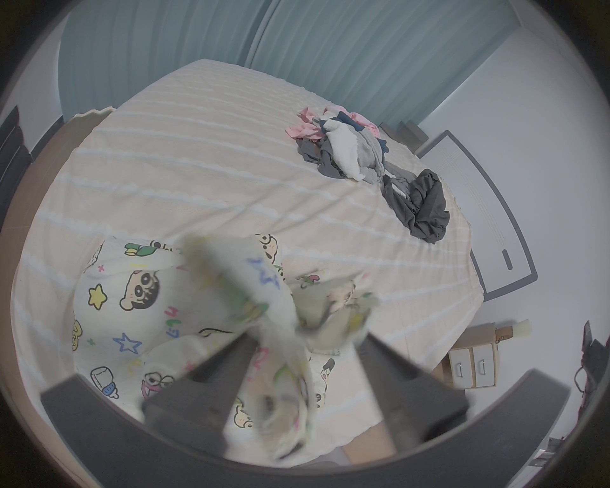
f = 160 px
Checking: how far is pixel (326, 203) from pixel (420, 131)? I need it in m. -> 1.853 metres
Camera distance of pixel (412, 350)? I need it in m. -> 0.274 metres
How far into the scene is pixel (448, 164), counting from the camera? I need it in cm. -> 110.4 centimetres
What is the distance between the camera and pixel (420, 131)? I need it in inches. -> 50.8 inches
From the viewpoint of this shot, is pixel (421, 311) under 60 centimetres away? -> yes
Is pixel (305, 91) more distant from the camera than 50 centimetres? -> yes
